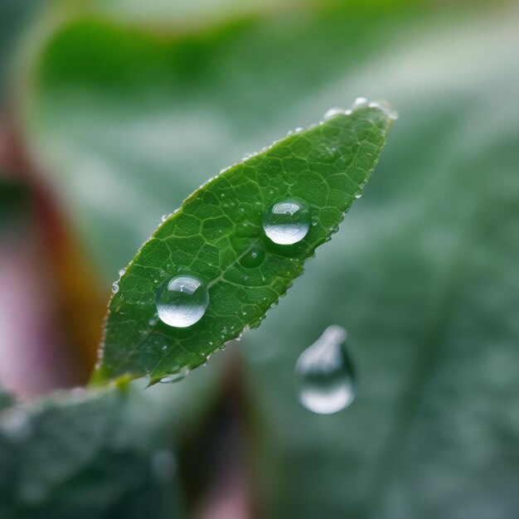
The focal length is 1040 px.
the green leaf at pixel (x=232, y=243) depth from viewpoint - 7.0 cm
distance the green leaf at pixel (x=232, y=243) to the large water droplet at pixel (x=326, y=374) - 2.6 cm
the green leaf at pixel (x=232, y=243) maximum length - 2.6 cm
